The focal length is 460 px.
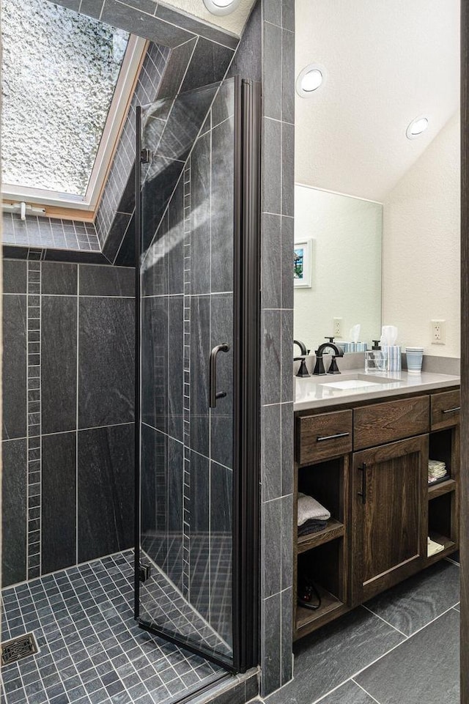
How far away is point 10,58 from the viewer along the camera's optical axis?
1608mm

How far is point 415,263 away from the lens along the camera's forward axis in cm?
263

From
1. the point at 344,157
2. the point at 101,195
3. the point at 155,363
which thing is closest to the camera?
the point at 155,363

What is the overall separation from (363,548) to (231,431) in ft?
2.69

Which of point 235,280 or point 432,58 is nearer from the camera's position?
point 235,280

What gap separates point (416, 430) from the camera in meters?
2.01

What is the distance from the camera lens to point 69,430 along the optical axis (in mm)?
2164

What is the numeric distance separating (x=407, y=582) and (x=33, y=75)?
2608 mm

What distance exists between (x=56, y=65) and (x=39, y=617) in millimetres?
2101

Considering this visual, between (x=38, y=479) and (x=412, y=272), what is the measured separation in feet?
7.37

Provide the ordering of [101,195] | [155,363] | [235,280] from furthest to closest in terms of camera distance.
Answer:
[101,195] > [155,363] > [235,280]

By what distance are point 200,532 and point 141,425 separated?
1.44 feet

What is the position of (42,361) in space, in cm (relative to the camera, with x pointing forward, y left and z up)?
(208, 87, -4)

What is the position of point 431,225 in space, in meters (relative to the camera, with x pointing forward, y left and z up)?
(2.54, -1.09, 0.70)

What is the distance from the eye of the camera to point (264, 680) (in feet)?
4.92

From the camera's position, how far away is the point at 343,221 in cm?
254

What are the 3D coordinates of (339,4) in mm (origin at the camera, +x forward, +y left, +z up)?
(1810, -414, 1369)

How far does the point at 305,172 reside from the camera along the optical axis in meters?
2.33

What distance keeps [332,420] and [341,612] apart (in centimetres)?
75

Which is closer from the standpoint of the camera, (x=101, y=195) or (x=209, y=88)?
(x=209, y=88)

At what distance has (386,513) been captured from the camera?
6.22 feet

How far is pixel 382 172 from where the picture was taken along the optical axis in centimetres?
259

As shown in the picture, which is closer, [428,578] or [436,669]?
[436,669]
